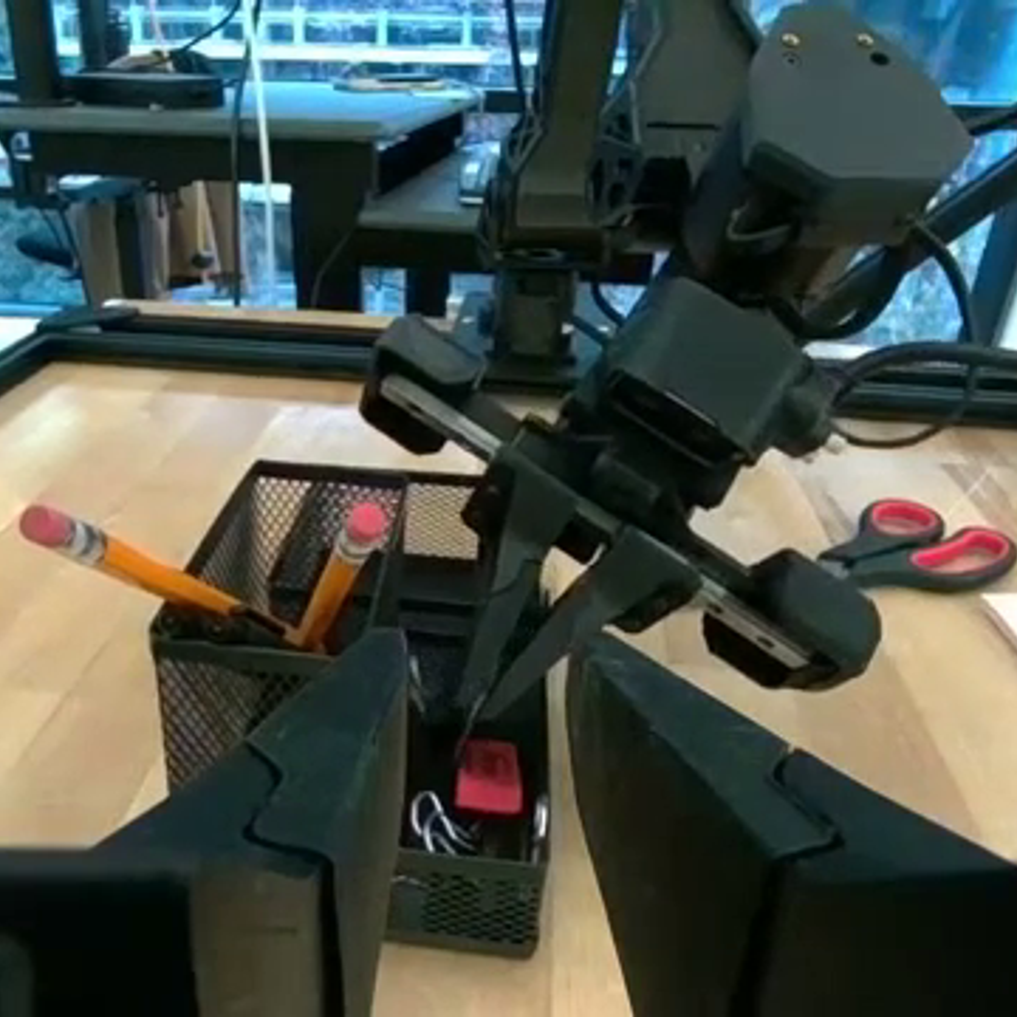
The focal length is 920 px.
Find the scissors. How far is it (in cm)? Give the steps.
Location: (896, 552)
Edges: (850, 540), (1016, 554)
Apparent size = √((1016 − 850)² + (554 − 540)²) = 167 px
Physical size ≈ 8.1 cm
Distance = focal length × physical size ÷ apparent size = 920 × 8.1 ÷ 167 = 44.6 cm
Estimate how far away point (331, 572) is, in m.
0.25
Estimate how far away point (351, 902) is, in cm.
6.6
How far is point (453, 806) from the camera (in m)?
0.30
